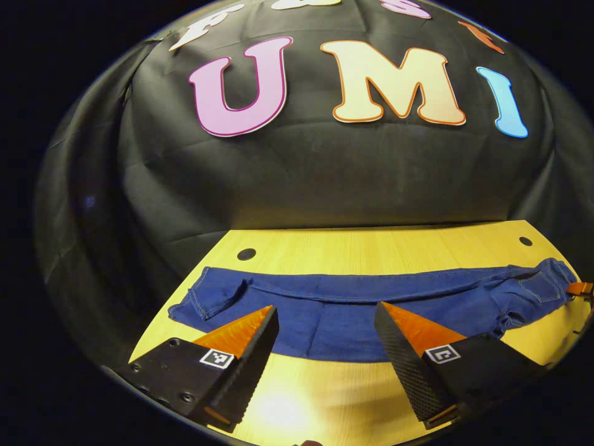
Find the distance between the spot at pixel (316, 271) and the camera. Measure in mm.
The depth is 423 millimetres.

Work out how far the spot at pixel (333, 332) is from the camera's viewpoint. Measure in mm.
252 millimetres, roughly.

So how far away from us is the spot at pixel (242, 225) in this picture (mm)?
It's 635 millimetres away.

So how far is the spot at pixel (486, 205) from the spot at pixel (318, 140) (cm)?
Somewhere around 53.2 centimetres.

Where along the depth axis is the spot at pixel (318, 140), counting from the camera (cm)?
About 41.8 centimetres.

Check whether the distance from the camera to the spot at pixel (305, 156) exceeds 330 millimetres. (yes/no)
yes

